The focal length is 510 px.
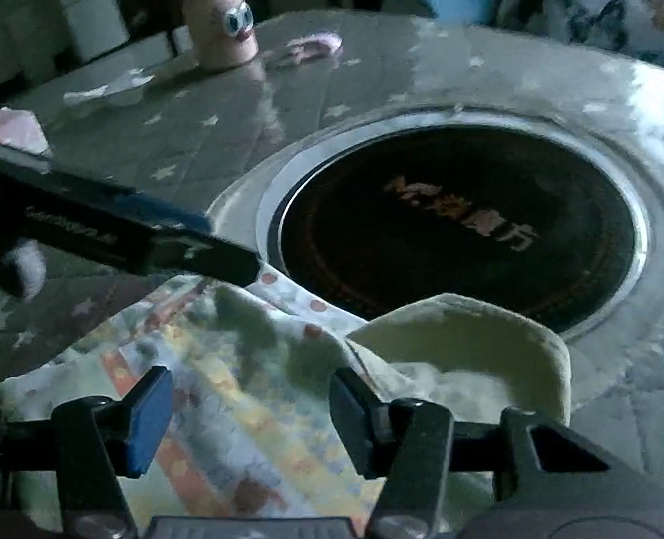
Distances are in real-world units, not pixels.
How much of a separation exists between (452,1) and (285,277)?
4.645 ft

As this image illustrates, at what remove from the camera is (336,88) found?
0.508 metres

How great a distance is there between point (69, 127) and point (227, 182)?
1.163ft

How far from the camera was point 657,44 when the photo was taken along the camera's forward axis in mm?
1144

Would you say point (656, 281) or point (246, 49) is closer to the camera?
point (656, 281)

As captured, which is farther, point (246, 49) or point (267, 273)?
point (246, 49)

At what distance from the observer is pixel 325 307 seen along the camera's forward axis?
0.268 meters

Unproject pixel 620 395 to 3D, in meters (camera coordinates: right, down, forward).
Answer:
(0.127, 0.054, 0.192)

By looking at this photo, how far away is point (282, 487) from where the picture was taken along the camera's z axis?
0.175 m

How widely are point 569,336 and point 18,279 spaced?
0.259 m

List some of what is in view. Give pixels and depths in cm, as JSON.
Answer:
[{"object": "pink figurine", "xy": [220, 18], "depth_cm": 58.3}, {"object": "burner", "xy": [457, 231], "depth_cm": 30.9}, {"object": "patterned garment", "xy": [222, 397], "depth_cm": 21.1}]

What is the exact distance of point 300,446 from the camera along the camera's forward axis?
18.9 centimetres

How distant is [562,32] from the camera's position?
130.7cm

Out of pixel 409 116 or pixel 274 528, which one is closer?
pixel 274 528

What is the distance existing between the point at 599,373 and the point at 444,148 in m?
0.231

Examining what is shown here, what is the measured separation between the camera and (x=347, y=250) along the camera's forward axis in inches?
12.39

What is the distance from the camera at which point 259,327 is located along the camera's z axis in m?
0.240

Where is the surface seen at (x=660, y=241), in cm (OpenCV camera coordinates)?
(20.1, -1.5, 26.3)
